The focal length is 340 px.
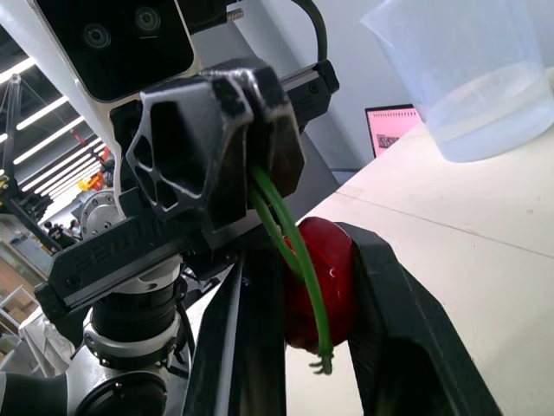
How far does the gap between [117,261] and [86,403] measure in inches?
7.25

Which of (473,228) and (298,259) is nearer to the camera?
(298,259)

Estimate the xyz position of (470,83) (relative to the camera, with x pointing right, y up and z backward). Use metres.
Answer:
(0.254, 0.167, -0.446)

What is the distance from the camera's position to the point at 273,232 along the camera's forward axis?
0.074m

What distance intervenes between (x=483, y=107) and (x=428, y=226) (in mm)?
180

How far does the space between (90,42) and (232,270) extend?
0.089m

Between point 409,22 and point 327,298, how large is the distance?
0.468 m

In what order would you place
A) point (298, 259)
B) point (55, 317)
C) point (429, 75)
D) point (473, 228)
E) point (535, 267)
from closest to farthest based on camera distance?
point (298, 259) < point (55, 317) < point (535, 267) < point (473, 228) < point (429, 75)

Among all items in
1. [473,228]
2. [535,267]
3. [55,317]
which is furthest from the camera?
[473,228]

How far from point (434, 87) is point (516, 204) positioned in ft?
0.642

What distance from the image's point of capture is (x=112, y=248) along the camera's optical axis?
0.098 meters

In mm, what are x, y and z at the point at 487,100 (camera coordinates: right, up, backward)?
(279, 146, -449)

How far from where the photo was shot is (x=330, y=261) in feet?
0.225

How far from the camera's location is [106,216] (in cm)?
23.0

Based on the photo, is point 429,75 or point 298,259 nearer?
point 298,259

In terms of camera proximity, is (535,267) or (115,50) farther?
(535,267)

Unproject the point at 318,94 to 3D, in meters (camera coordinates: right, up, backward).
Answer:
(0.014, 0.041, -0.119)

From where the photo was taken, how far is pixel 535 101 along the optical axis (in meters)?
0.439

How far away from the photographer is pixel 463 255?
365 millimetres

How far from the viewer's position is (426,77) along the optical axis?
1.541 ft

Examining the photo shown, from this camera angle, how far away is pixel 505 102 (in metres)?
0.443

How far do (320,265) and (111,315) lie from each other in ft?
0.674

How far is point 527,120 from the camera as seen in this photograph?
44.5 centimetres
